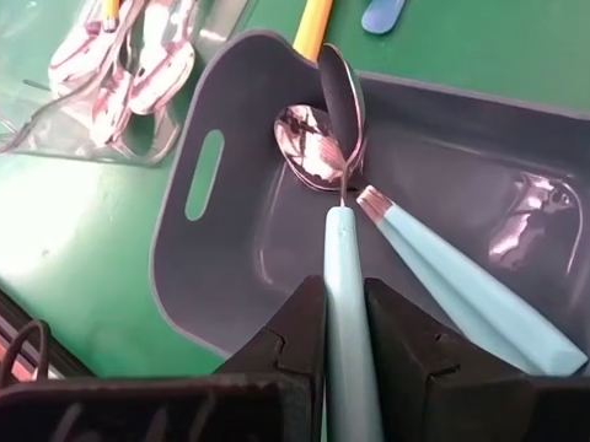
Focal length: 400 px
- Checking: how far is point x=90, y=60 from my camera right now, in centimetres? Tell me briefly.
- 30.4 centimetres.
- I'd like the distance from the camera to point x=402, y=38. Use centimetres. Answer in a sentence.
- Point x=402, y=38 sits about 23.2 centimetres away.
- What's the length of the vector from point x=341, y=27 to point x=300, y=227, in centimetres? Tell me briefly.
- roughly 12.7 centimetres
